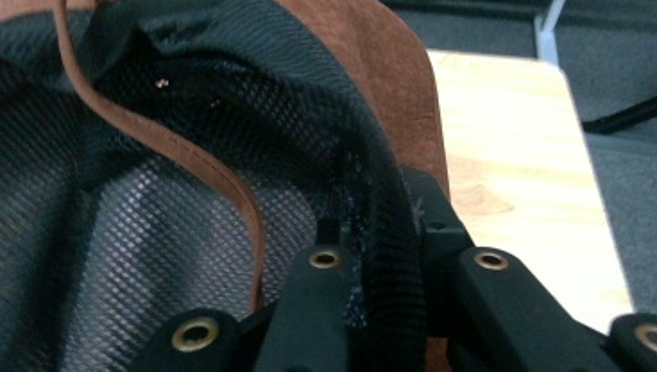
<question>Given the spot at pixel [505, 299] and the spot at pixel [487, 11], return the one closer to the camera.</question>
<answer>spot at pixel [505, 299]</answer>
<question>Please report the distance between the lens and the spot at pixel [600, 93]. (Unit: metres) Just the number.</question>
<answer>1.240</answer>
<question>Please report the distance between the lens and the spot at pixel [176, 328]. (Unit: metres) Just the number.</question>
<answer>0.062</answer>
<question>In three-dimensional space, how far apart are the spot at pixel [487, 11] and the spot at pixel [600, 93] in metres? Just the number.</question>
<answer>0.617</answer>
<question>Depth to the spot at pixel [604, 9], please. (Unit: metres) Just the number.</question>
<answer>1.588</answer>
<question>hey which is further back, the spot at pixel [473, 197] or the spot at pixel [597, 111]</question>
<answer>spot at pixel [597, 111]</answer>
